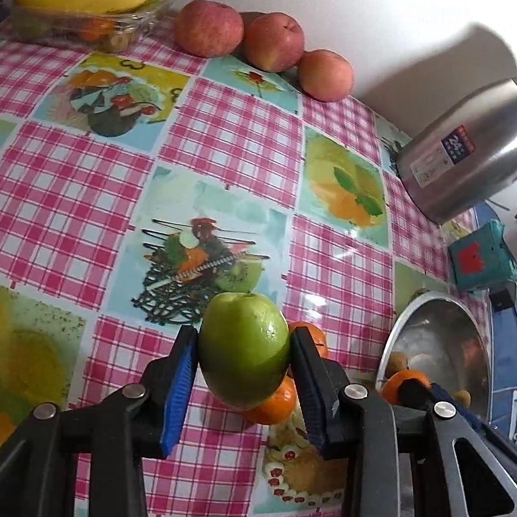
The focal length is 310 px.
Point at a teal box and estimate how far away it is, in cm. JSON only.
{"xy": [479, 256], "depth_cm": 30.4}
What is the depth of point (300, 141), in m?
0.297
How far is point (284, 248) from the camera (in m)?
0.244
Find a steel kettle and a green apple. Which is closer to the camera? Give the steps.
Steel kettle: at (483, 142), depth: about 25.0 cm
Green apple: at (242, 360), depth: about 10.2 cm
Depths: 10.2 < 25.0
Closer to the camera: green apple
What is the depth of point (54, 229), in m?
0.179
